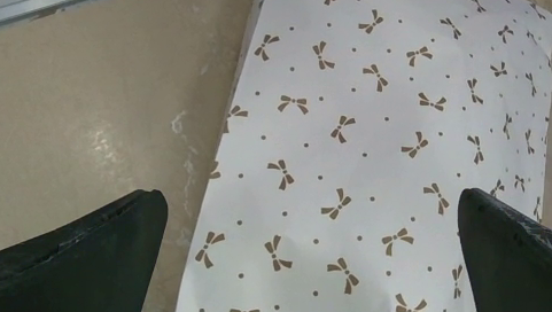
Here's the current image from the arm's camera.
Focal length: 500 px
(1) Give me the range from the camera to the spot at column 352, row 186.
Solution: 26.7cm
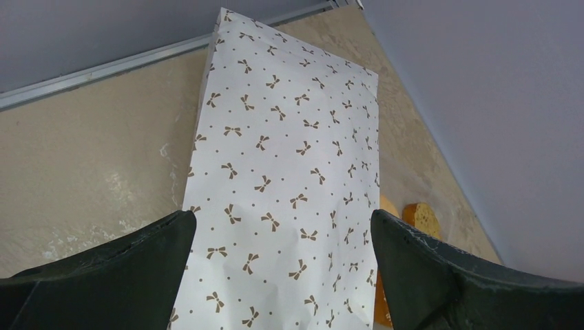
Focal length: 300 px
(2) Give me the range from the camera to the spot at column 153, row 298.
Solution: 10.8cm
